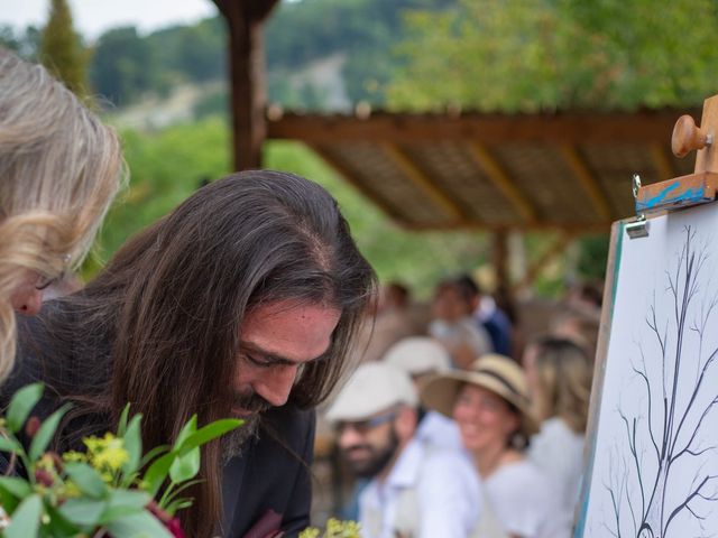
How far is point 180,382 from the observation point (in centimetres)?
150

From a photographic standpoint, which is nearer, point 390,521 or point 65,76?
point 390,521

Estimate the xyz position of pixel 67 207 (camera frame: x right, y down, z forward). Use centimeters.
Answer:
(-31, -7, 115)

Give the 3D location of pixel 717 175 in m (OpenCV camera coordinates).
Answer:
(0.45, -0.12, 1.32)

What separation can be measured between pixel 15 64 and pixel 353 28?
47.0 feet

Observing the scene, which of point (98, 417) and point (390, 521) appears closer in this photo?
point (98, 417)

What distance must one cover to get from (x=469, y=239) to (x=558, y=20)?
20058 mm

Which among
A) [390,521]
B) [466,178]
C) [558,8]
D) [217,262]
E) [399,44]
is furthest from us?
[399,44]

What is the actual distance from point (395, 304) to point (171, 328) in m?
7.28

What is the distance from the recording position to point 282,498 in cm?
192

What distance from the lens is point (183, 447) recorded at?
3.58 feet

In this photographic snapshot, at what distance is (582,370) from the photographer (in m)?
4.00

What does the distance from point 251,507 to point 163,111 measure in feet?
68.8

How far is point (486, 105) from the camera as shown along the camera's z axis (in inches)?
461

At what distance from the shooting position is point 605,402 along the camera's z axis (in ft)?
5.58

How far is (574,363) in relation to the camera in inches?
156

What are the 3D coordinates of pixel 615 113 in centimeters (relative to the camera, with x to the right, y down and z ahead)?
(128, -78, 530)

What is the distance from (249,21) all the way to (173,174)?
1895 cm

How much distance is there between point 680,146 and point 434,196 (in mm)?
7487

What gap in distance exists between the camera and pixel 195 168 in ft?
80.6

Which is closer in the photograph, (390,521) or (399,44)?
(390,521)

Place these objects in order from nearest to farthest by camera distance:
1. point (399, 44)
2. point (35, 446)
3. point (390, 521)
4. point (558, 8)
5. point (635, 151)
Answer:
point (35, 446) < point (390, 521) < point (558, 8) < point (635, 151) < point (399, 44)

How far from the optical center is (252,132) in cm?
522
